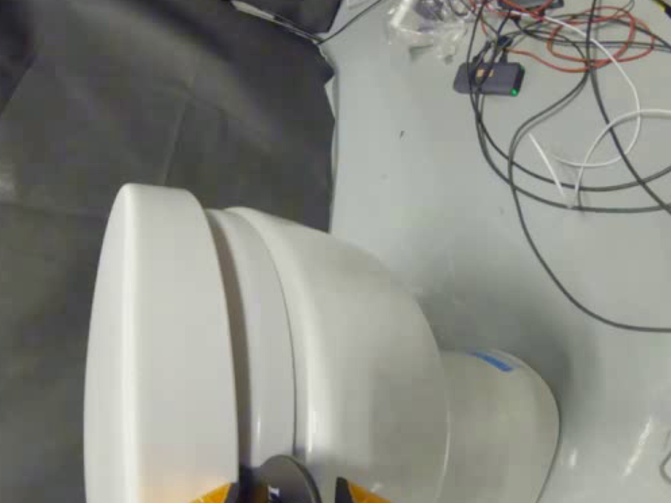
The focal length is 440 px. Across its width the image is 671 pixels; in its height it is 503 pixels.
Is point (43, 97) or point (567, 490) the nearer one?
point (567, 490)

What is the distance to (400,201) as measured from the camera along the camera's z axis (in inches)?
27.15

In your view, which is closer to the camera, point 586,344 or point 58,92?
point 586,344

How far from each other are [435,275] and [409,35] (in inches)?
19.80

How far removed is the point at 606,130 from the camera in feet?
1.32

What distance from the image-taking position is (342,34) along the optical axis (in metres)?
1.02

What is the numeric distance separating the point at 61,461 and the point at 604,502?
728 mm

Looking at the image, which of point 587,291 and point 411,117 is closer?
point 587,291

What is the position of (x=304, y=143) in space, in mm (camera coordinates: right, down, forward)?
(-63, -274, 946)

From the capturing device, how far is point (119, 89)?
730 millimetres

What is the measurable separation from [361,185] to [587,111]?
1.444 ft

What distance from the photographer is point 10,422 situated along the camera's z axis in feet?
1.57

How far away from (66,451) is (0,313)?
10.57 inches

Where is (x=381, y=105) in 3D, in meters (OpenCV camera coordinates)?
(0.090, -0.319, 0.795)

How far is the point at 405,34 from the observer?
70.9 cm

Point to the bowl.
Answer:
(362, 344)

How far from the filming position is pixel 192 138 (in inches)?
31.25

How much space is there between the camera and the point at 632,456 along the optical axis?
0.965 ft
